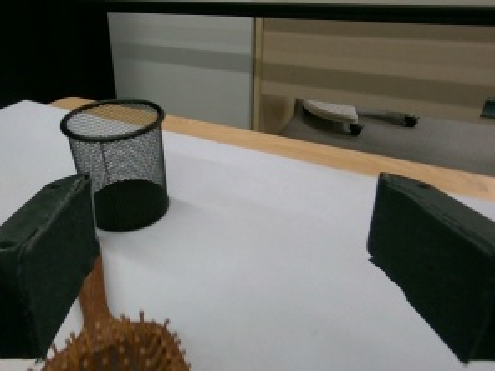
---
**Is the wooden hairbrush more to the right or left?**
left

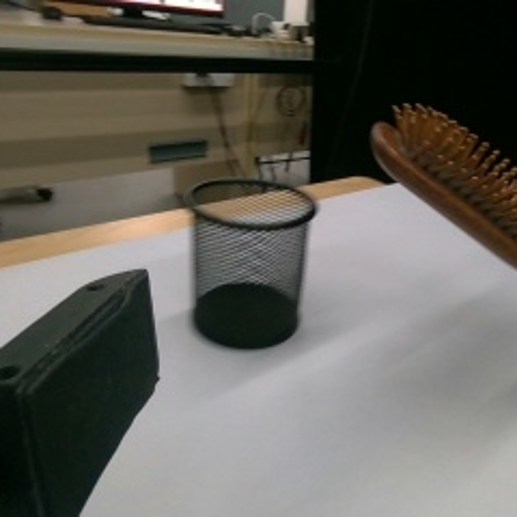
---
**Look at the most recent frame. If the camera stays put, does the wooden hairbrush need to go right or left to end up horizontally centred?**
left

